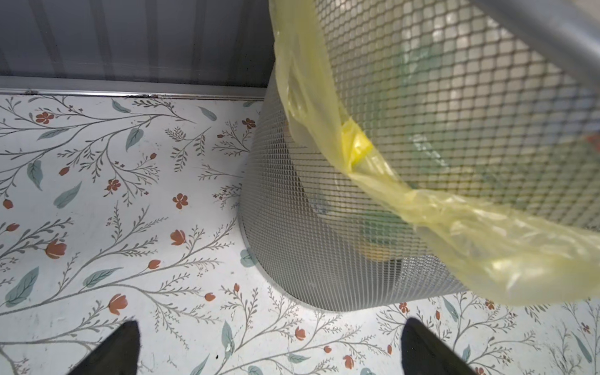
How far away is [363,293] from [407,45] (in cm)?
20.0

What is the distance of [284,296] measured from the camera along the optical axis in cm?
29.8

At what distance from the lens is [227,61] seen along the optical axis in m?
0.400

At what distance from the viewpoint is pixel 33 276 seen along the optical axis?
0.218 metres

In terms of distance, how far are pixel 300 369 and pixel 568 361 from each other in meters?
0.370

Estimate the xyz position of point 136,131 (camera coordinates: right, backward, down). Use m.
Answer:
(-0.197, -0.314, -0.063)

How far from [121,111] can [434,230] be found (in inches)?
13.93

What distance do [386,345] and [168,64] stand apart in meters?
0.426

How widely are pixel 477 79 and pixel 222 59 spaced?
383mm

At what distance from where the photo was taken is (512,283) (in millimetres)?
101

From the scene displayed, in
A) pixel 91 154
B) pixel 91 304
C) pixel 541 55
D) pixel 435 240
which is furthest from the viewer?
pixel 91 154

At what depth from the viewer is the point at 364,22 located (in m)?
0.096

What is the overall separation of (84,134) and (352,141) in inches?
12.45

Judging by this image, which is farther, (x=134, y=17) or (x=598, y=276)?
(x=134, y=17)

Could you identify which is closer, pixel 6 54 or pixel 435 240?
pixel 435 240

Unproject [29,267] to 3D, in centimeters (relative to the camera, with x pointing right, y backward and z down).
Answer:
(-23.3, -21.9, 6.4)

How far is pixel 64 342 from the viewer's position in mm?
209

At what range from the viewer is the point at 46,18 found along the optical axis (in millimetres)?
271

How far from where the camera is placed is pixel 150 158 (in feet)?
1.006

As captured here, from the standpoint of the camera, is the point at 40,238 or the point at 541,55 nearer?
the point at 541,55

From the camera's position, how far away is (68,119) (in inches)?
11.31

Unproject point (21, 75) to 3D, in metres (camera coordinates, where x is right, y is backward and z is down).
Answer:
(-0.351, -0.310, -0.132)

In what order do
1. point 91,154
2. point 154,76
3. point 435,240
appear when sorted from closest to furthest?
point 435,240, point 91,154, point 154,76
